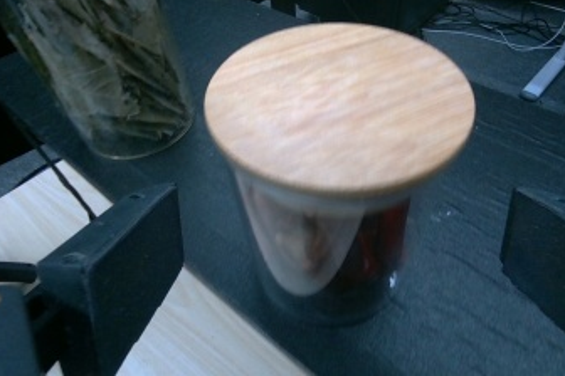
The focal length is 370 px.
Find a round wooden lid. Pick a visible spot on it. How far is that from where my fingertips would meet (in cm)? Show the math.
Where the fingertips would meet: pixel (337, 195), depth: about 11.2 cm
Round wooden lid: pixel (340, 103), depth: about 8.9 cm
Forward = object depth - fingertip depth = 8.9 - 11.2 = -2.3 cm
Right of the fingertips: about -0.1 cm
Down from the fingertips: about -2.4 cm
Straight-line distance = sqrt(forward^2 + right^2 + down^2) = sqrt((-2.3)^2 + (-0.1)^2 + (-2.4)^2) = 3.3 cm
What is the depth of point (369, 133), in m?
0.08
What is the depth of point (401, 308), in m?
0.14
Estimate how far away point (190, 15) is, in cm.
30.2
